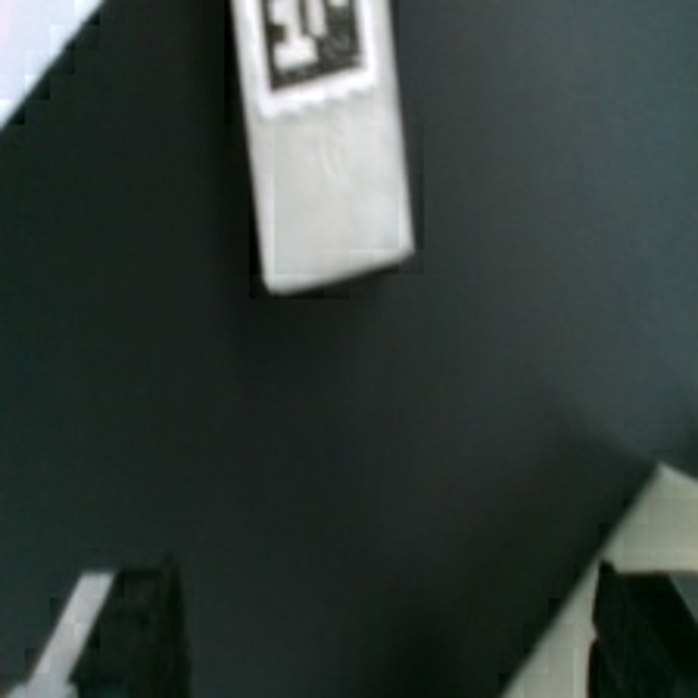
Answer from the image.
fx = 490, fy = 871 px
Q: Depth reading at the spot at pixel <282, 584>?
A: 137mm
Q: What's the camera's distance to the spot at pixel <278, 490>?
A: 137mm
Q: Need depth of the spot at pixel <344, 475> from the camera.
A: 137mm
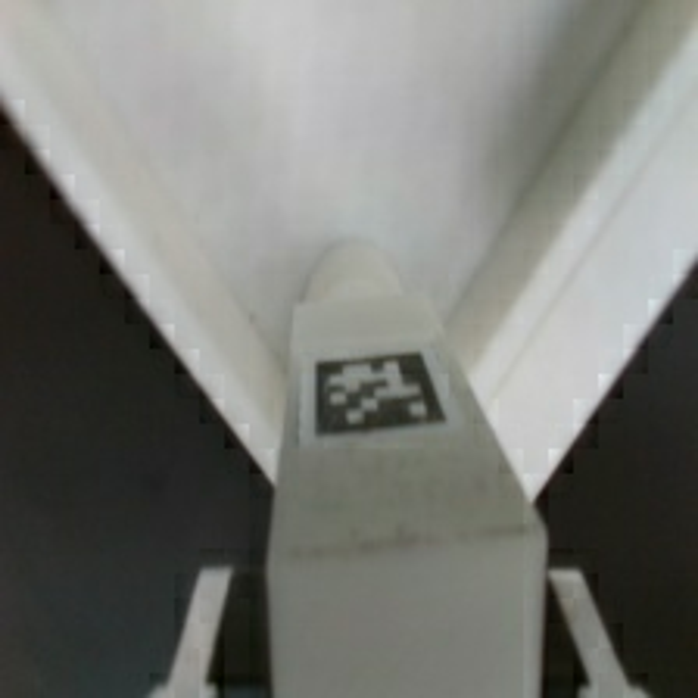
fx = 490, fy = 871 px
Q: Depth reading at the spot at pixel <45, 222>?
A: 140mm
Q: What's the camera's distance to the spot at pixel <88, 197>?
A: 112mm
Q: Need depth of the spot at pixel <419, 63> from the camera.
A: 136mm
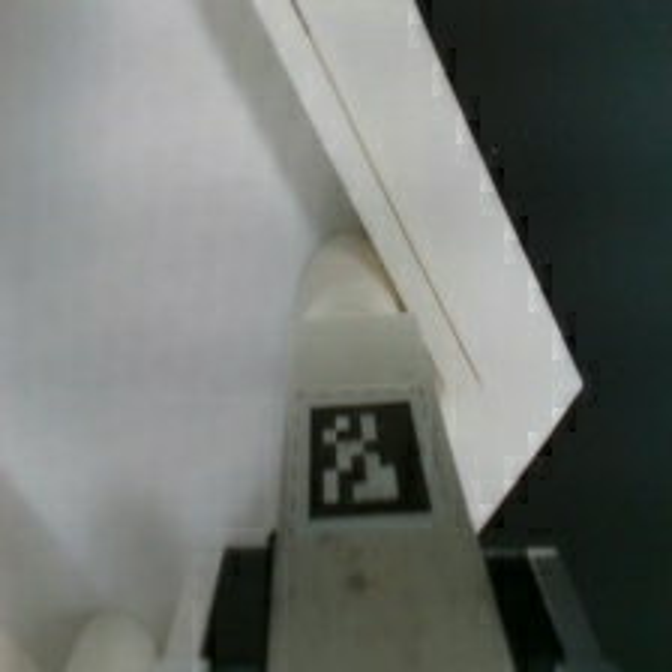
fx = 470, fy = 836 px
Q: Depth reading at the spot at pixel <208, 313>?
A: 152mm
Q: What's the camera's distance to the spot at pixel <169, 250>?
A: 147mm
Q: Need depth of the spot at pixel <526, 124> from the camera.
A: 147mm
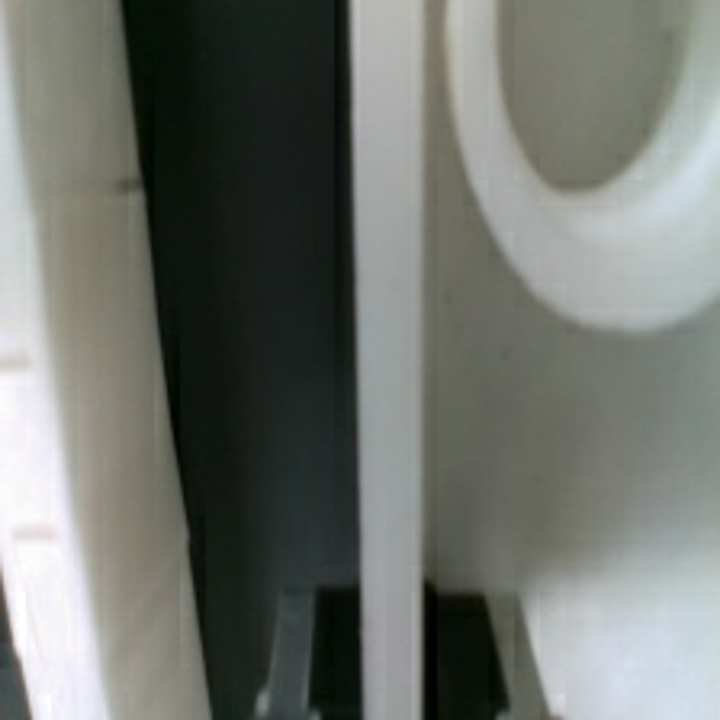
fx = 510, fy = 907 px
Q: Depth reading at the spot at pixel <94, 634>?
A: 77mm
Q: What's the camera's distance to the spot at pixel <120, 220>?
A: 82mm
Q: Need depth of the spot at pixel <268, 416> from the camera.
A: 119mm
